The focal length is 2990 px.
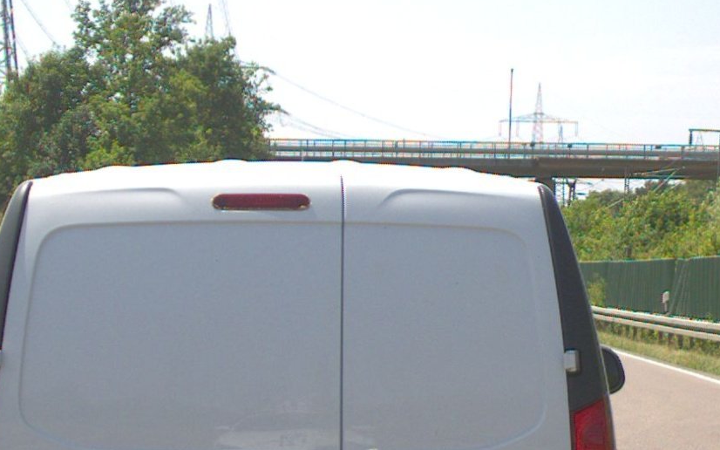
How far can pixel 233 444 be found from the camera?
7066 millimetres

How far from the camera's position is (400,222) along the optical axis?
7150 millimetres

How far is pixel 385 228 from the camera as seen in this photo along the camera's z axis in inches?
280

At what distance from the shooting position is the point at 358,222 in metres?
7.16
